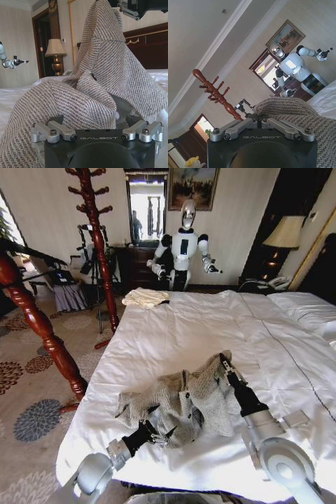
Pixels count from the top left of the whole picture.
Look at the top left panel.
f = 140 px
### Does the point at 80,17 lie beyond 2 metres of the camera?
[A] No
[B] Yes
[B]

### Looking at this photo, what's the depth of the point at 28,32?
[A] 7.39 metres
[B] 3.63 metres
[B]

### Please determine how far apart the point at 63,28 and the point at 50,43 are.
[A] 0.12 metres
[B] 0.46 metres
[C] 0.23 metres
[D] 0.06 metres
[B]

